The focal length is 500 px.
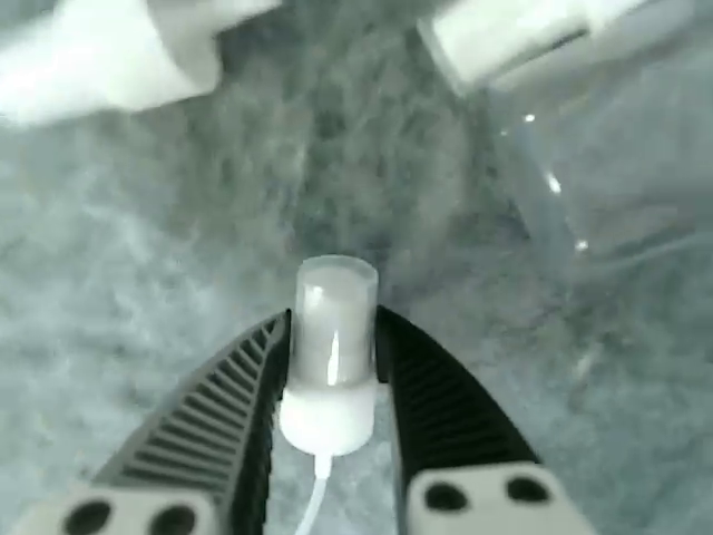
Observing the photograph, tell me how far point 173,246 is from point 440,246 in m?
0.063

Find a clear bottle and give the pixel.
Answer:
(602,146)

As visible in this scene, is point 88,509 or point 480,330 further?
point 480,330

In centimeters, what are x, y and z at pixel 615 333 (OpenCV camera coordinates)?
(6.7, 1.6, 13.1)

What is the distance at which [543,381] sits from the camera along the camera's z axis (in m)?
0.137

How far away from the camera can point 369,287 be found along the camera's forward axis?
11.8 cm

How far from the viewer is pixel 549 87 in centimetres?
10.5

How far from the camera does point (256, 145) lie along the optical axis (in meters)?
0.108

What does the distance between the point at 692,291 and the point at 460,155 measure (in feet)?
0.228

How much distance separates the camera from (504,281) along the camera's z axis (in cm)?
12.4

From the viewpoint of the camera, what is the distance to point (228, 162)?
0.110m

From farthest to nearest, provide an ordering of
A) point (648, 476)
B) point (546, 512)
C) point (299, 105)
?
point (648, 476) > point (299, 105) > point (546, 512)

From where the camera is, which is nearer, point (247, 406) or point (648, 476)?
point (247, 406)

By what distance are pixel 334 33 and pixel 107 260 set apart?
0.073 metres

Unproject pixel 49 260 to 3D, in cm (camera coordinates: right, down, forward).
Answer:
(-7.2, -0.3, 11.9)

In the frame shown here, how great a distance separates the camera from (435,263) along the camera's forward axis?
12.1 centimetres

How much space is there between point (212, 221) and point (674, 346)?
0.401 ft

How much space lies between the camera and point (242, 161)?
110 millimetres
